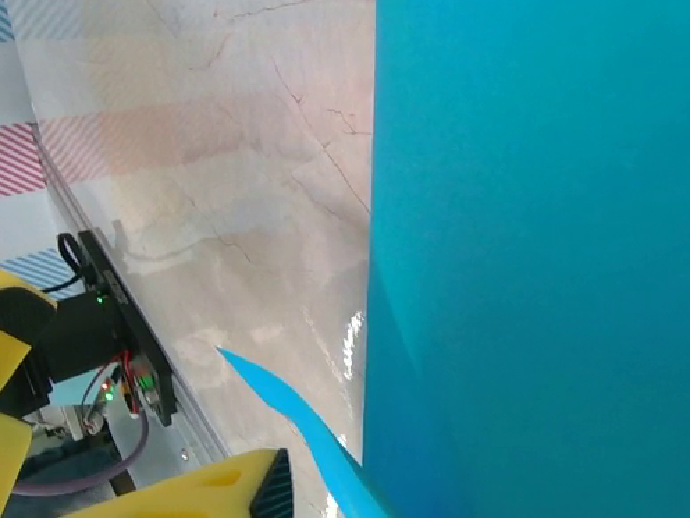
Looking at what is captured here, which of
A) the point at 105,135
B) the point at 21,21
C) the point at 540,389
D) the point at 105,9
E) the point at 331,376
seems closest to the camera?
the point at 540,389

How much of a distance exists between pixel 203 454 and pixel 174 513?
1.092ft

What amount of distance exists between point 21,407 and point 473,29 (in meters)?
0.419

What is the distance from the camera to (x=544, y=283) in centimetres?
9.0

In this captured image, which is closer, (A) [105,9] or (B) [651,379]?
(B) [651,379]

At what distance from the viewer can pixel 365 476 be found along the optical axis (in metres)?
0.169

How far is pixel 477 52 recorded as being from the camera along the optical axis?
0.289ft

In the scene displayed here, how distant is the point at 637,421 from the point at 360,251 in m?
0.075

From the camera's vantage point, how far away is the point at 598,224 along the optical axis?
7.8cm

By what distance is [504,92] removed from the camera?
8.6cm

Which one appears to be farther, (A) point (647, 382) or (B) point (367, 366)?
(B) point (367, 366)

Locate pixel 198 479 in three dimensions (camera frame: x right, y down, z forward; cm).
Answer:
(-2.1, 3.2, 7.9)

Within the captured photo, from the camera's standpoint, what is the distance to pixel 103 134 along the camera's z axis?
33.9cm

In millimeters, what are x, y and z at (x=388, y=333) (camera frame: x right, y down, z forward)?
(11, 18, 135)

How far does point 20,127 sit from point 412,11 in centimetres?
65.8

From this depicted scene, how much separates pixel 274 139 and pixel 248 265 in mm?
60

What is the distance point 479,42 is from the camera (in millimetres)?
87

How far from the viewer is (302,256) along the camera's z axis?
0.548 ft

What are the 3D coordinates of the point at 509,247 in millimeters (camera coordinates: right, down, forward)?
(29, -2, 94)

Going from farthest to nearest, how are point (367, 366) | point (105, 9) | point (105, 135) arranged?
point (105, 135) > point (105, 9) > point (367, 366)

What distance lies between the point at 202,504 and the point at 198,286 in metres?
0.204

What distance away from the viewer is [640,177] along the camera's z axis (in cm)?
7.1

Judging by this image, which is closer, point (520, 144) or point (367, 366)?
point (520, 144)
